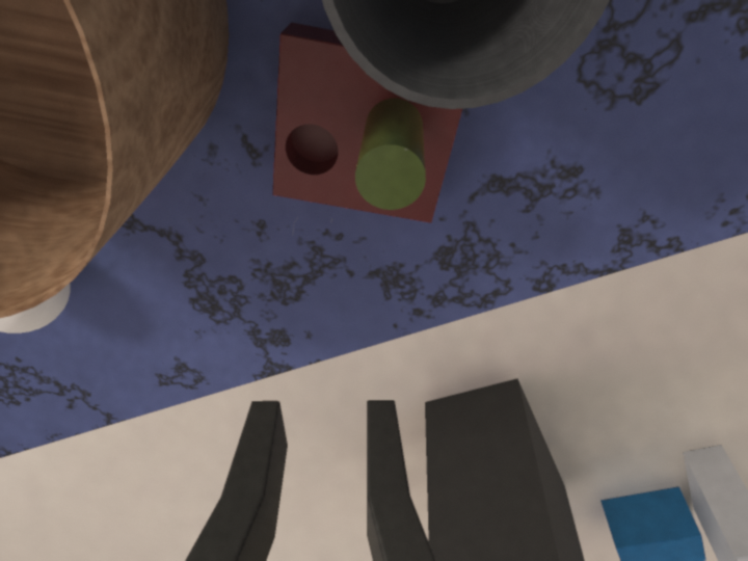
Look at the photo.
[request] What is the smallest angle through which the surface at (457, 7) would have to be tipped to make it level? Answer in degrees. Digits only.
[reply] 83
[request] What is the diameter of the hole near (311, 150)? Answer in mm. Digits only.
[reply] 27
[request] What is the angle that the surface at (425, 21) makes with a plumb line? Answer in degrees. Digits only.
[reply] 7
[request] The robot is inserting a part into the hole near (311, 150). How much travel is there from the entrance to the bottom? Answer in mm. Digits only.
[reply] 16
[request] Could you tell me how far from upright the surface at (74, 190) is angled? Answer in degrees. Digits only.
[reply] 2
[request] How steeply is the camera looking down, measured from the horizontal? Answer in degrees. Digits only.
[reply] 53
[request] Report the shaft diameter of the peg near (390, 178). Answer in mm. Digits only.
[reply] 28
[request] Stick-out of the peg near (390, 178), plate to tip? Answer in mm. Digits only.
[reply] 57
